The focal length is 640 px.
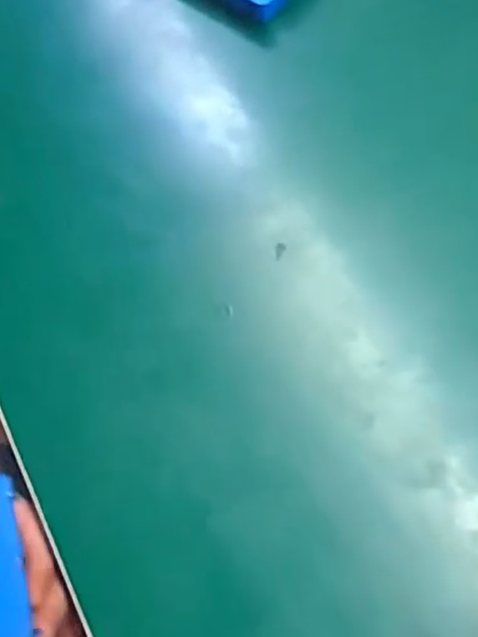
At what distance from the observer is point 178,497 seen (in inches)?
10.05

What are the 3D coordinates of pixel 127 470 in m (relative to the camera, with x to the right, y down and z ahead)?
(-0.047, 0.063, 0.260)

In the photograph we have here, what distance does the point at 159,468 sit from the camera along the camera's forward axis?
0.260 metres

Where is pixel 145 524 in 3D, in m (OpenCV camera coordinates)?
(-0.038, 0.083, 0.252)

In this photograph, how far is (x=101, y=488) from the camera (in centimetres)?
25.7

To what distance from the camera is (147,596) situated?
0.800 ft

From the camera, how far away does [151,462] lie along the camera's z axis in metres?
0.262

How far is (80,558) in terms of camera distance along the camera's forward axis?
9.74 inches

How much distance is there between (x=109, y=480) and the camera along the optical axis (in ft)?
0.848

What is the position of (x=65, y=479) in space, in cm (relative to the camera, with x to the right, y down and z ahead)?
(-7.3, 6.7, 25.9)

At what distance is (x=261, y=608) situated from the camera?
0.793 feet

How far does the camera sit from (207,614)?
24.1 centimetres
